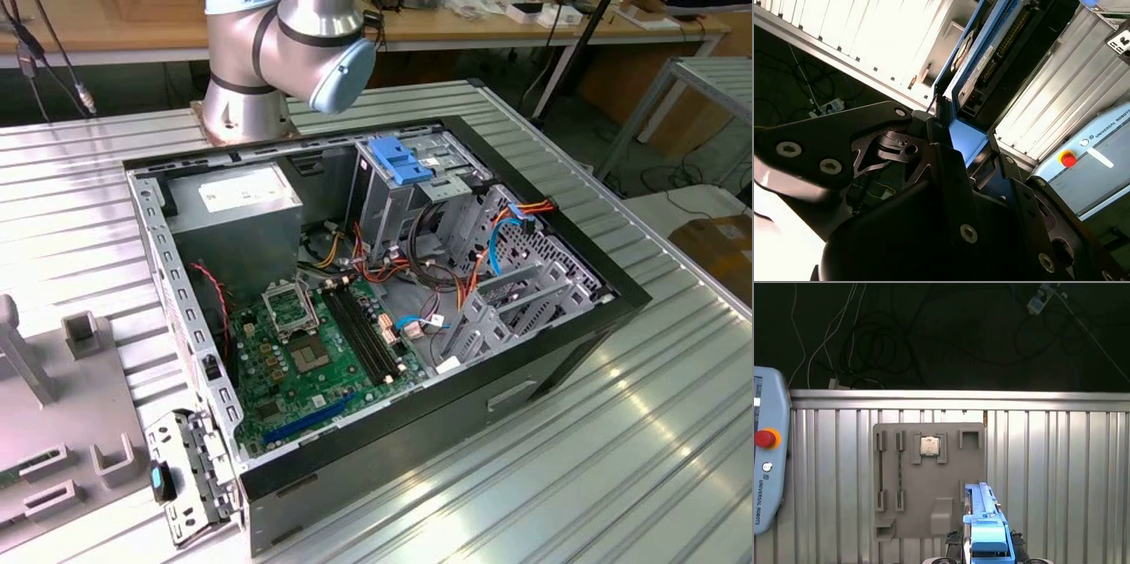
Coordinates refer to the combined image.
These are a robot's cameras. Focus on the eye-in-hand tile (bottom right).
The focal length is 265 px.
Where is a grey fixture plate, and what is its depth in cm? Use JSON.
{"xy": [929, 483], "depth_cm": 49.0}
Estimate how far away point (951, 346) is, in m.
1.30
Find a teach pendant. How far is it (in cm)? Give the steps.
Location: (767, 456)
Opposite edges: (772, 368), (772, 521)
Span in pixels = 521 − 368 = 153 px
Actual span ≈ 27.0 cm
Depth = focal length × actual span / span in pixels = 265 × 27.0 / 153 = 46.8 cm
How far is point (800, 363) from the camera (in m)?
1.30
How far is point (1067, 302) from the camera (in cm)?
130.3
